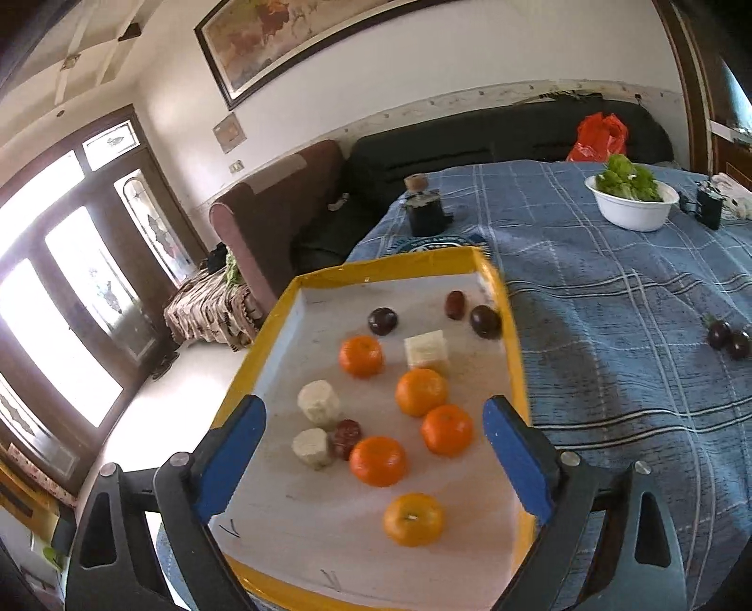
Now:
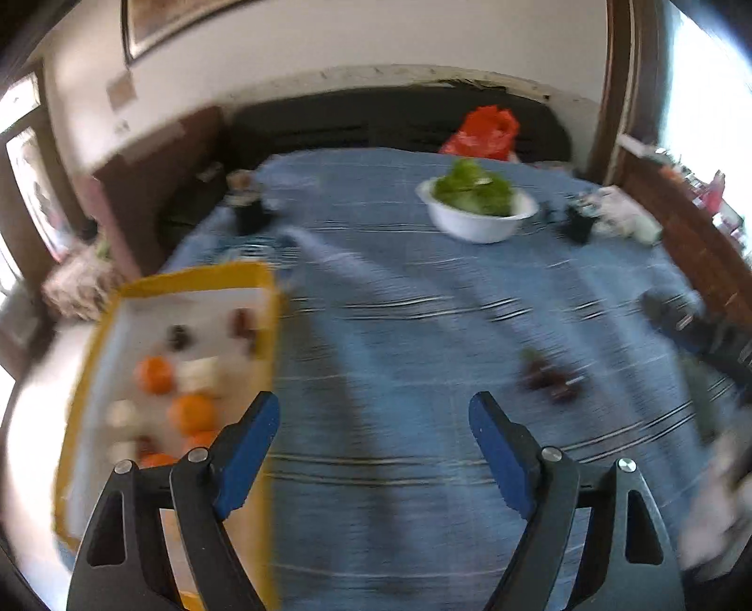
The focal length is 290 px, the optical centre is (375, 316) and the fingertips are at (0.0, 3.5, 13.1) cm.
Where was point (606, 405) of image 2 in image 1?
out of view
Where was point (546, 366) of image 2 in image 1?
[723, 328]
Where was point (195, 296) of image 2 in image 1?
[389, 286]
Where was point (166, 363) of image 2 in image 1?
[373, 343]
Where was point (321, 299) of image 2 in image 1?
[531, 282]
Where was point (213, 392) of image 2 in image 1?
[445, 366]
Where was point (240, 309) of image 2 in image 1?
[454, 291]
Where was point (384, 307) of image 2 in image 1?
[587, 286]
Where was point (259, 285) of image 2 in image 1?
[476, 267]
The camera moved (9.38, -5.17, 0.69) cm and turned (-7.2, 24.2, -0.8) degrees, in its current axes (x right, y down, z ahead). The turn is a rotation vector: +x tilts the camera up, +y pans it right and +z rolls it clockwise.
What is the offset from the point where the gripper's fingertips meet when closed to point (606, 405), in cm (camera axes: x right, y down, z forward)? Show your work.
Match in image 1: out of view, so can't triangulate
Depth by eye: about 19.0 cm
Right of the camera: about 20.9 cm
Down from the camera: about 8.1 cm
From the fingertips = (right, down, depth) - fingertips = (20.9, 8.1, 19.0) - (0.0, 3.5, 13.1) = (20.9, 4.6, 5.9) cm
Would closing now pinch that exact spot? no
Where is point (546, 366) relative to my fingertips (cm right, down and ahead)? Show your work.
Match in image 1: (723, 328)
Lens distortion: large, but it has little effect on this depth
With the camera's turn undone = (723, 328) rotated by (7.2, -24.2, 0.8) degrees = (517, 296)
Parallax in y = 296 - 366 = -70 px
Pixels from centre = 296 - 316 = -20 px
Depth = (focal length * move down - pixels from centre * move ahead) / parallax = (290 * (-5.17) - (-20) * 0.69) / (-70) = (-1499.3 - (-13.8)) / (-70) = -1485.5 / (-70) = 21.2 cm
Right of the camera: about 14.5 cm
Down from the camera: about 4.3 cm
From the fingertips = (right, down, depth) - fingertips = (14.5, 4.3, 21.2) - (0.0, 3.5, 13.1) = (14.5, 0.8, 8.1) cm
Would closing now pinch that exact spot? no
